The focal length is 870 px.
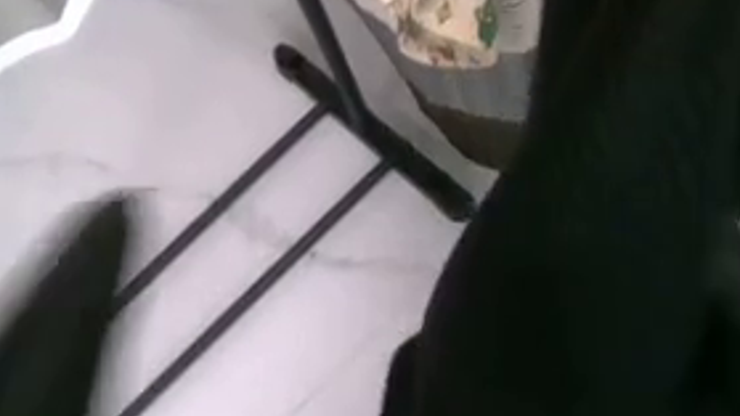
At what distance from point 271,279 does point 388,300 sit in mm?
168

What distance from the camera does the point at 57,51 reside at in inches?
57.37

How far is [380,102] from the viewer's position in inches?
49.95

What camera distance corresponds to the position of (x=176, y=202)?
128.0cm

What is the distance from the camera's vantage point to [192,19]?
4.680 ft

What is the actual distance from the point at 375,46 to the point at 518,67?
41.3 cm

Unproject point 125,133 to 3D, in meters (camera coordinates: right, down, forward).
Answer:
(-0.386, -0.116, 1.355)

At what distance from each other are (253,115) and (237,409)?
0.45 meters

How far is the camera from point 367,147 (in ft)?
4.10

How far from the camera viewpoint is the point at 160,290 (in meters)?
1.22

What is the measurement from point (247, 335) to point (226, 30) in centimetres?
52.2

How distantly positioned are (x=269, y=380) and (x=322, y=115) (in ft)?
1.32

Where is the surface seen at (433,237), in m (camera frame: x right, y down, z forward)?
(0.085, 0.041, 1.171)

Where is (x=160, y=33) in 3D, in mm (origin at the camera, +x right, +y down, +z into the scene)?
(-348, -289, 1430)

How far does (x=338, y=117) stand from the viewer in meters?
1.27

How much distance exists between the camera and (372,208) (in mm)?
1209

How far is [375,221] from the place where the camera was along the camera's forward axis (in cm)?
120.0
